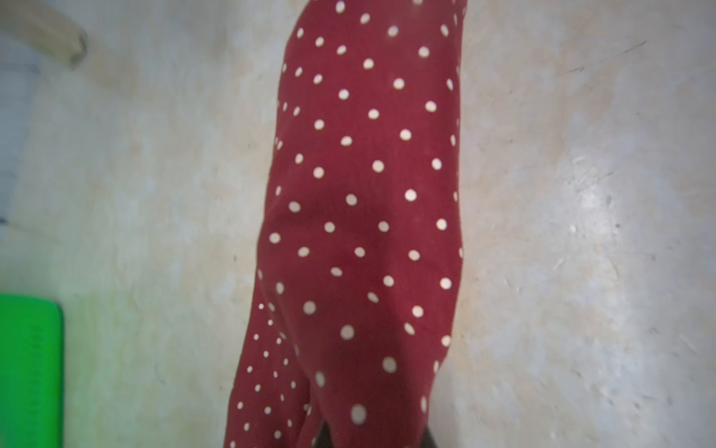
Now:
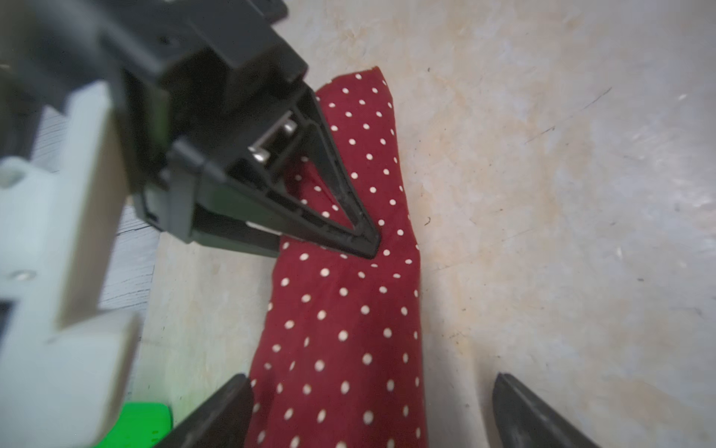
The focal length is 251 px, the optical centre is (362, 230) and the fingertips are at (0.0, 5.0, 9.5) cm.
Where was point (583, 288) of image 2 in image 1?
[568, 226]
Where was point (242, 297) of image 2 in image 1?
[177, 188]
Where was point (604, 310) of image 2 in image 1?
[581, 247]
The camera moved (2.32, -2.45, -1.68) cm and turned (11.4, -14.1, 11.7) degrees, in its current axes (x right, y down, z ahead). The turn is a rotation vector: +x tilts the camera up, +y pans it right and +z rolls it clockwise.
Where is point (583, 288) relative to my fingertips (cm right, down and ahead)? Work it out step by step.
In image 1: (568, 226)
Lens distortion: small
Without the rotation = (568, 226) rotated by (-11.4, 14.1, -11.7) degrees = (699, 220)
Disparity in x = 699 - 583 = 116 px
Pixels from centre = 699 - 362 = 337 px
Depth = (focal length * move right - pixels from centre * move ahead) / disparity = (251 * 2.32 - 337 * (-1.68)) / 116 = (582.32 - (-566.16)) / 116 = 1148.48 / 116 = 9.9 cm
Right of the camera ~ 8.7 cm
Down from the camera ~ 2.1 cm
From the fingertips = (right, down, depth) - fingertips = (8.7, 2.1, 9.9) - (0.0, 5.0, 9.5) = (8.7, -2.9, 0.4) cm
If I closed now, would that point be between the fingertips? no
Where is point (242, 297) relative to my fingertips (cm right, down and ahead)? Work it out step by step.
In image 1: (177, 188)
Lens distortion: small, but non-square pixels can throw off triangulation
Depth ~ 24.0 cm
Right of the camera ~ -11.5 cm
Down from the camera ~ 6.0 cm
From the fingertips = (right, down, depth) - fingertips = (-11.5, 6.0, 24.0) - (0.0, 5.0, 9.5) = (-11.5, 1.0, 14.5) cm
If I closed now, would that point be between the fingertips? no
